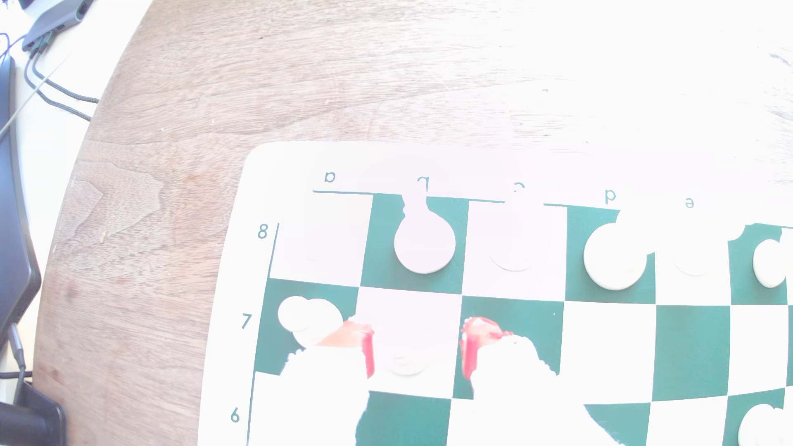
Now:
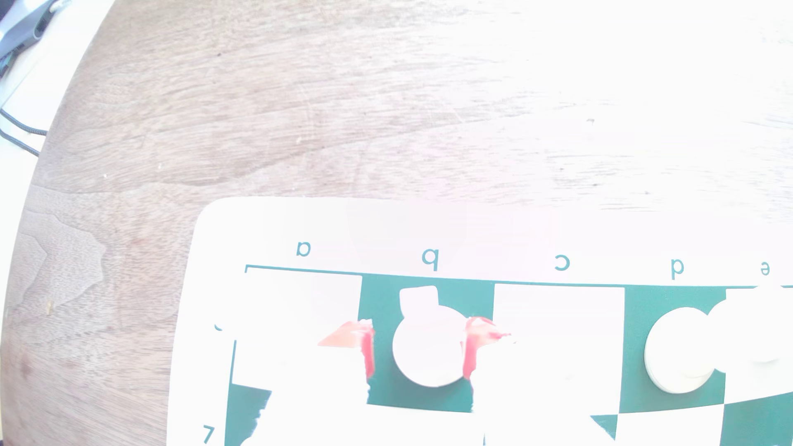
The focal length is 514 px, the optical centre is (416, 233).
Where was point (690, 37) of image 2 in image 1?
[635, 29]
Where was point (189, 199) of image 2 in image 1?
[239, 145]
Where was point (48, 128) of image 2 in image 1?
[101, 94]
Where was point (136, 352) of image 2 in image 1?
[188, 261]
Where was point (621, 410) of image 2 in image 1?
[566, 298]
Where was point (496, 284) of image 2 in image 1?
[470, 201]
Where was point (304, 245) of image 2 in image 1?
[330, 175]
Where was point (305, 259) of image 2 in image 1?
[331, 184]
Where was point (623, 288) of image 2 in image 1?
[566, 207]
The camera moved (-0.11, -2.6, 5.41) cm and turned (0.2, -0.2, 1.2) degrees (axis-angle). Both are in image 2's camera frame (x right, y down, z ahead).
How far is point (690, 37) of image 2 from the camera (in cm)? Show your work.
Match in image 1: (635, 29)
Lens distortion: too large to triangulate
Estimated depth ≈ 16.2 cm
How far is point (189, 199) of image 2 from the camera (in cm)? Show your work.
Match in image 1: (239, 145)
Lens distortion: too large to triangulate
Estimated depth ≈ 16.2 cm
